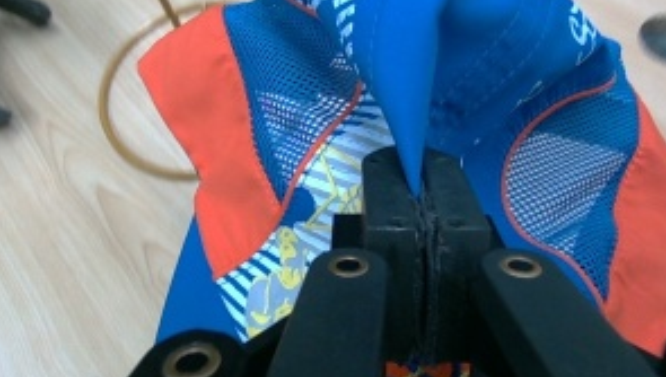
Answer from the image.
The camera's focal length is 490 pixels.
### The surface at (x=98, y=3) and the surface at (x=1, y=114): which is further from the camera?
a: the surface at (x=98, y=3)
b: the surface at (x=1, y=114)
a

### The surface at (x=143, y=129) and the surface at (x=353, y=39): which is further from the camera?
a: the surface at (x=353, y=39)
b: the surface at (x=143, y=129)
b

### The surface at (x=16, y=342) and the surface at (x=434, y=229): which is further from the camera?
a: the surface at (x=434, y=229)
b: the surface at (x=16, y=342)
b

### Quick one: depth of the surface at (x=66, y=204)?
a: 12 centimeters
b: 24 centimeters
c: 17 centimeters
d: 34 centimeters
d

